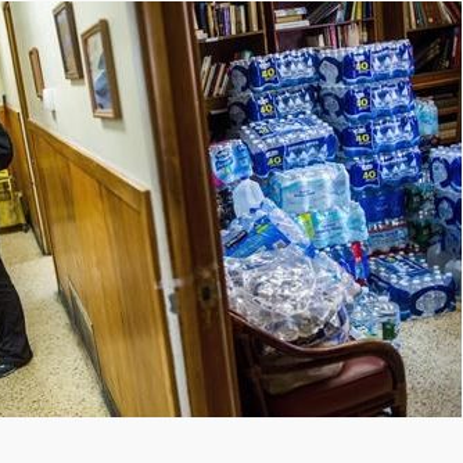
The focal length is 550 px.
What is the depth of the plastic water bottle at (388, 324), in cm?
227.7
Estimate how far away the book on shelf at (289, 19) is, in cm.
379.1
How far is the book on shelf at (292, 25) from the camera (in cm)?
380.3
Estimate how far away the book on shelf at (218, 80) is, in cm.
376.0
